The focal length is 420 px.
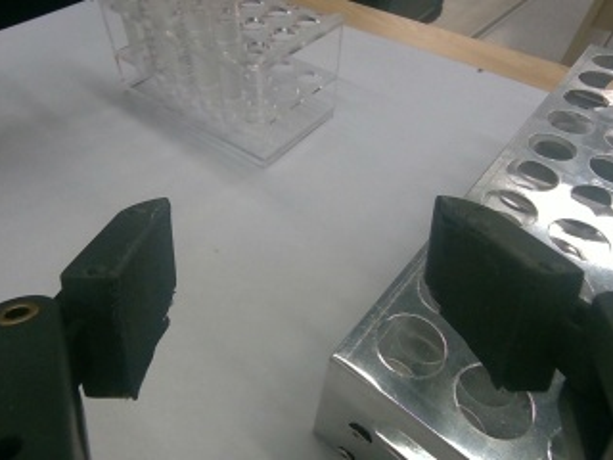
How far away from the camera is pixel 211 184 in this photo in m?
0.26

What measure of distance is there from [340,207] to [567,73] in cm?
13.5

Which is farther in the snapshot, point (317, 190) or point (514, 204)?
point (317, 190)

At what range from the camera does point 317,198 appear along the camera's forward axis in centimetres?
25.9

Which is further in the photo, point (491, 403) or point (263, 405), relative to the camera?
point (263, 405)

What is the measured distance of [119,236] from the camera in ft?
0.26

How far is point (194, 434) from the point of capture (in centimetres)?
16.6

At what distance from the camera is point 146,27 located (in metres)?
0.27

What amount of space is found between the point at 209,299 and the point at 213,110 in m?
0.14

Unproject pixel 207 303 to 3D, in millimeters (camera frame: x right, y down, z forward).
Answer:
(-50, 37, 206)

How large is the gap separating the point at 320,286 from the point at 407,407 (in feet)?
0.37

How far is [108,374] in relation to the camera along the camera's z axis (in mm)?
70

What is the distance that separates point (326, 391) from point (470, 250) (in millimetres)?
70

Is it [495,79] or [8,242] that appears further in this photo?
[495,79]

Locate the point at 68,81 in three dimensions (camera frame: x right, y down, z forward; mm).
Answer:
(-202, -126, 335)

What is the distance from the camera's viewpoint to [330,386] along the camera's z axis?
0.13m

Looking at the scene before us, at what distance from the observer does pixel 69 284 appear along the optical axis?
0.217 feet

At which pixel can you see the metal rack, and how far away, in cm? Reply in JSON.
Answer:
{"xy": [575, 173], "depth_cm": 17.0}
